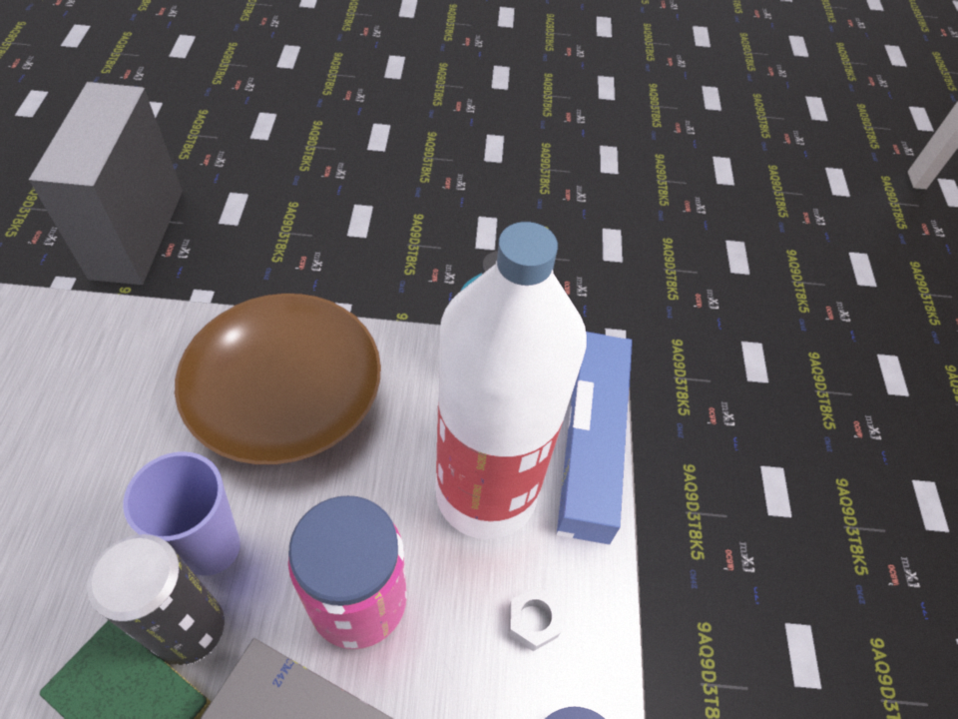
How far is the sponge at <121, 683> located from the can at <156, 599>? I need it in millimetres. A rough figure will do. 123 millimetres.
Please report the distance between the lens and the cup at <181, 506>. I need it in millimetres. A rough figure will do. 566 millimetres.
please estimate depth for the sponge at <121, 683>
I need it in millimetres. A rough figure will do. 512 millimetres.
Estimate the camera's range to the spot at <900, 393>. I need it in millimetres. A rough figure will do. 1773 millimetres.
